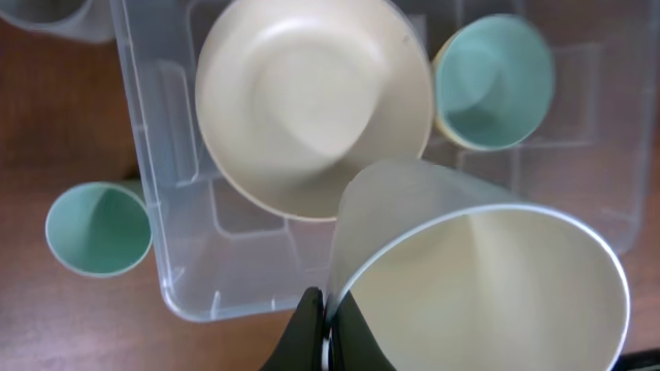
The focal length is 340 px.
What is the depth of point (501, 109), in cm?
35.3
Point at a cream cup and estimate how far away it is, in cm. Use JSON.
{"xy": [474, 289], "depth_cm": 14.6}
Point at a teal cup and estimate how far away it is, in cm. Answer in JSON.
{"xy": [98, 229], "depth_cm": 30.2}
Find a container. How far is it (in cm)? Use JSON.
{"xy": [155, 227], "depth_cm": 22.0}
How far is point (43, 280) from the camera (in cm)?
33.8
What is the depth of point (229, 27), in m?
0.264
